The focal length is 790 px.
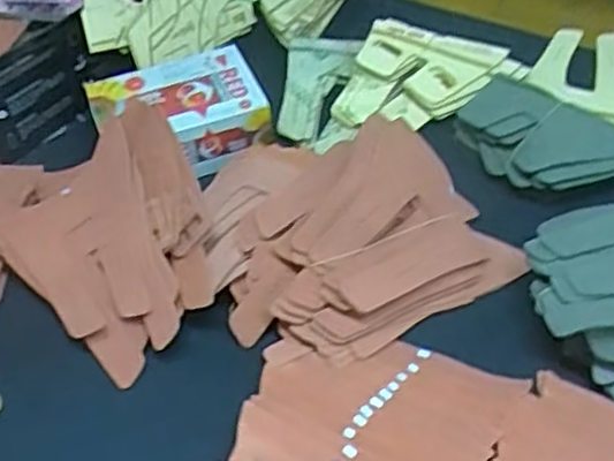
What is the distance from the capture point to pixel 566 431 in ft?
1.83

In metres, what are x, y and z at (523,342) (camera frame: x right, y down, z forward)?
(0.174, 0.090, 0.629)

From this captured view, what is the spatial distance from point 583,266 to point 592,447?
13.5 centimetres

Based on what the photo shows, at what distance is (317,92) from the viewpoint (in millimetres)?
848

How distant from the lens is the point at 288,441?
53.9cm

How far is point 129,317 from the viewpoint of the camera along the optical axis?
2.082 feet

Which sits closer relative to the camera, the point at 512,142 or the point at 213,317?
the point at 213,317

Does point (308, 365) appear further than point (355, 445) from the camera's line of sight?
Yes

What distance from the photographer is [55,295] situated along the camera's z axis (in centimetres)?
66.6

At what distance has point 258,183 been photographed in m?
0.72

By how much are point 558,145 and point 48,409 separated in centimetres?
49.9

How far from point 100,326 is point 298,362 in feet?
0.53

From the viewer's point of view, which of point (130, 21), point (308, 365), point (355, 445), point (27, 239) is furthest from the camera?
point (130, 21)

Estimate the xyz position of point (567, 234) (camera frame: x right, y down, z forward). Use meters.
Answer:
(0.209, 0.003, 0.629)

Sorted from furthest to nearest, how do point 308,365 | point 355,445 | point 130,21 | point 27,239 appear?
point 130,21 → point 27,239 → point 308,365 → point 355,445

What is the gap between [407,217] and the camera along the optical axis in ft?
2.14

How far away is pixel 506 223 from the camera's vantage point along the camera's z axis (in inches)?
29.08

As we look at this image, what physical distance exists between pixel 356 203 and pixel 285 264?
7.7 cm

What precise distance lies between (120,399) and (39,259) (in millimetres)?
143

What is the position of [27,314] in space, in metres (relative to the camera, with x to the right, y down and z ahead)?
(-0.233, 0.069, 0.667)

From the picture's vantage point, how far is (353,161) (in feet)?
2.12

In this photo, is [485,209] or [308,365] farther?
[485,209]

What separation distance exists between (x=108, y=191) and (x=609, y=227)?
424mm
